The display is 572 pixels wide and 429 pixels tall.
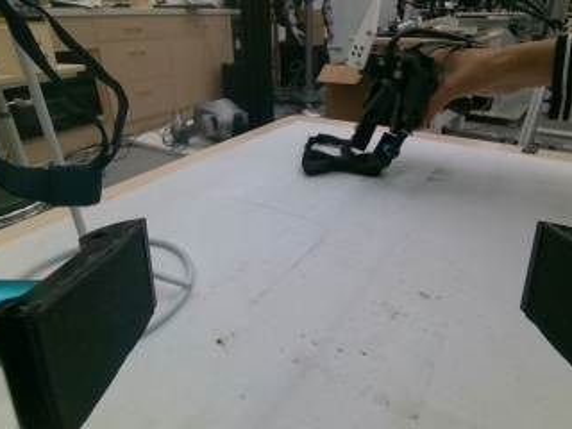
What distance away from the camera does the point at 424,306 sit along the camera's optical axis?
0.268 metres

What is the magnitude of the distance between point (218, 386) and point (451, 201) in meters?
0.312

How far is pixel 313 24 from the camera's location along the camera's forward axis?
3494mm

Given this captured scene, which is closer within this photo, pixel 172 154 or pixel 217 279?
pixel 217 279

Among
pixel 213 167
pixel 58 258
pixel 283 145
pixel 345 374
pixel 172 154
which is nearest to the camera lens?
pixel 345 374

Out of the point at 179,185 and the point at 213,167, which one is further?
the point at 213,167

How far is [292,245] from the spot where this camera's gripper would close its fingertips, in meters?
0.228

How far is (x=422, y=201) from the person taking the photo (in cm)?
41.4

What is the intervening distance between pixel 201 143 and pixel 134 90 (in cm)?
72.9

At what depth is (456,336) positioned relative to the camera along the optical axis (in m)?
0.242

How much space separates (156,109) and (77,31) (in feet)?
2.361

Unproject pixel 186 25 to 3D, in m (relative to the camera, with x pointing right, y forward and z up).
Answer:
(-0.750, 2.955, 1.431)

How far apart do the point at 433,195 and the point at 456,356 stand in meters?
0.233

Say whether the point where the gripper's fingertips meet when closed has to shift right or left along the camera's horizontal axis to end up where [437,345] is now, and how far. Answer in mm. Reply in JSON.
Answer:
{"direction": "right", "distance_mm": 80}

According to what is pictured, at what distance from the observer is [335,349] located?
0.236m

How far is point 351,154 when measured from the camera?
505 mm

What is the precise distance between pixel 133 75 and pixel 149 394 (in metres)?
2.876

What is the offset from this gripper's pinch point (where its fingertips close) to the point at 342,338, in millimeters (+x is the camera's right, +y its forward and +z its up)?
(22, 130, -71)

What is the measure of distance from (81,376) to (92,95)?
2.957 metres

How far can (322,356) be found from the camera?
232mm

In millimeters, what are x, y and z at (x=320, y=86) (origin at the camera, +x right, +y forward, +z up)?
(336, 3698, 1222)

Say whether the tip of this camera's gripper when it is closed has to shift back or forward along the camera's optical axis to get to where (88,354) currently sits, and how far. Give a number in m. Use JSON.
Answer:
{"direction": "back", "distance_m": 0.049}

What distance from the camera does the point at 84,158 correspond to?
2.412 m

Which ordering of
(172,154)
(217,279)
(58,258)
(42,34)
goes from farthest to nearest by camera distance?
(172,154) > (42,34) > (58,258) > (217,279)

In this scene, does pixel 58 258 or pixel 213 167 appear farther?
pixel 213 167

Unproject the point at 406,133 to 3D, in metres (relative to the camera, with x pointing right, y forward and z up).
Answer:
(0.135, 0.428, 0.091)

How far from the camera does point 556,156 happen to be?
0.530 m
